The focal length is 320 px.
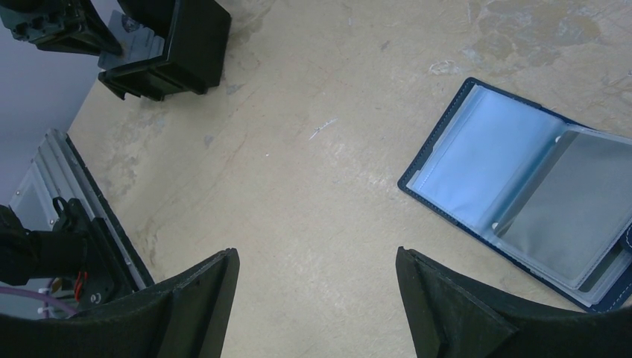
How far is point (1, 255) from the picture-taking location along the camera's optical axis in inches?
14.07

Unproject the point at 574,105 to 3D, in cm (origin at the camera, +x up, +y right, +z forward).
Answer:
(5.5, 17.7, 22.4)

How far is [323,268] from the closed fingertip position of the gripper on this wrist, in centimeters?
15.3

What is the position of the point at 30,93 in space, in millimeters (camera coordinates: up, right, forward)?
(157, -508, 556)

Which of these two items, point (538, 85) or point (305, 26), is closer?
point (538, 85)

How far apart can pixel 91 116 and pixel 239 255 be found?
425 mm

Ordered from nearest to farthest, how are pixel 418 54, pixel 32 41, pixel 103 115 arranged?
pixel 418 54 → pixel 32 41 → pixel 103 115

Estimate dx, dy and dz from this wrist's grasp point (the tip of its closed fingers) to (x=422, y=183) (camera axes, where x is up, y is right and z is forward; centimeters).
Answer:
(2.6, 8.1, 10.7)

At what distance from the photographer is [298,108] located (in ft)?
1.118

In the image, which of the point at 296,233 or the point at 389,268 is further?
the point at 296,233

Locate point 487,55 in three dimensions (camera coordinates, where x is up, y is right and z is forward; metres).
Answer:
(0.103, 0.134, 0.259)

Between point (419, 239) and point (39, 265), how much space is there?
1.475ft

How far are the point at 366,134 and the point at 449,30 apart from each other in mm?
114

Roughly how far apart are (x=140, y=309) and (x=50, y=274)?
46.5 centimetres

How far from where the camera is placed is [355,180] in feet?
0.962

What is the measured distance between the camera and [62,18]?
0.323 metres

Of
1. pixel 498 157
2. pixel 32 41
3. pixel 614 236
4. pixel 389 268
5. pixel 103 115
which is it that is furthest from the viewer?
pixel 103 115

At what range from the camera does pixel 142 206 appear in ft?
1.436

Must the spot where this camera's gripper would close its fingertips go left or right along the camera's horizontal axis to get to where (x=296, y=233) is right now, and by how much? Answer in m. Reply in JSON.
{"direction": "left", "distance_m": 0.022}

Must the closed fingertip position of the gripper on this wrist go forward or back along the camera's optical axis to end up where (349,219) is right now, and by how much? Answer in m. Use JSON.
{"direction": "forward", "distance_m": 0.141}

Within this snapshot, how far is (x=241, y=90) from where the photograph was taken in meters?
0.387

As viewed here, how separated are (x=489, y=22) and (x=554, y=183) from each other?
0.472 feet

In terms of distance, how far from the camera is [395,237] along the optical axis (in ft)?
0.874

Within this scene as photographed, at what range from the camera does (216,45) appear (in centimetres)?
40.0

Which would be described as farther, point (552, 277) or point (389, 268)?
point (389, 268)

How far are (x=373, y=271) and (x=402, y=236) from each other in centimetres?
3.8

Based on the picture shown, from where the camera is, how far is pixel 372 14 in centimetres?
31.9
